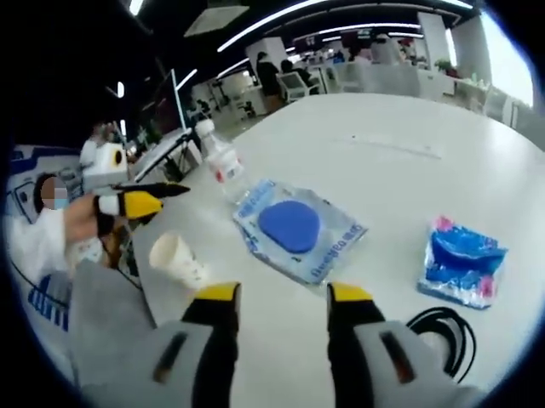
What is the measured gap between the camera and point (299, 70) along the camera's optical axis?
213.2 cm

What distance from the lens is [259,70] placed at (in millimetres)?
2674

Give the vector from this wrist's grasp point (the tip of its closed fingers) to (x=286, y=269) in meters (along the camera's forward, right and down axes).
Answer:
(0.091, -0.004, 0.025)

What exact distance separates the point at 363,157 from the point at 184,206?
0.467 meters

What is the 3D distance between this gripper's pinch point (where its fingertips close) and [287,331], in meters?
0.093

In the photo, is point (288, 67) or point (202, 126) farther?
point (288, 67)

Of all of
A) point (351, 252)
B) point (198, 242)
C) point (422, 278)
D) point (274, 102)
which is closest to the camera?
point (422, 278)

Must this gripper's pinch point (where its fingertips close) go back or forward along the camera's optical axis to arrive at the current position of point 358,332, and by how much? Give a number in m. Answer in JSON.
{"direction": "back", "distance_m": 0.077}

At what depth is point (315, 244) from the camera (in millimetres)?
231

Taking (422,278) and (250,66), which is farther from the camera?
(250,66)

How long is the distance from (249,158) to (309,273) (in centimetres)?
40.5

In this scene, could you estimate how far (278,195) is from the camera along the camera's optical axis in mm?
318

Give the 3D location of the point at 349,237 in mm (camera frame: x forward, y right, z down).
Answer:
(209, 86, 39)

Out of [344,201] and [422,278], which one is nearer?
[422,278]

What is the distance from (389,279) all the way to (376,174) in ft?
0.654

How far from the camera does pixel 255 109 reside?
393.4 centimetres

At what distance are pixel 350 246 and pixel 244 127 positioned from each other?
3.994 m

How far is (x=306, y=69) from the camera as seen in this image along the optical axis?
103.71 inches

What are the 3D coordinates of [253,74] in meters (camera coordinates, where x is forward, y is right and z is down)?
(4.265, -0.823, -4.000)

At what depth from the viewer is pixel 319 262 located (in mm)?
204

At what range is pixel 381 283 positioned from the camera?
0.168m

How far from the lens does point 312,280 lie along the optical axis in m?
0.187

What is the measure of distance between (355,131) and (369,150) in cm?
12.2

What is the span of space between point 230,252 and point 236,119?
5128 mm

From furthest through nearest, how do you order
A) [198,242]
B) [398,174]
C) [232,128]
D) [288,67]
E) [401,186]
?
[232,128] > [288,67] > [198,242] > [398,174] > [401,186]

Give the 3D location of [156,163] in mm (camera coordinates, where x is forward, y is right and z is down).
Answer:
(465, -404, -139)

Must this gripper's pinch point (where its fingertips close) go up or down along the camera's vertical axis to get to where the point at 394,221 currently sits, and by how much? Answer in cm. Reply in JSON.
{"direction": "up", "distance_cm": 3.4}
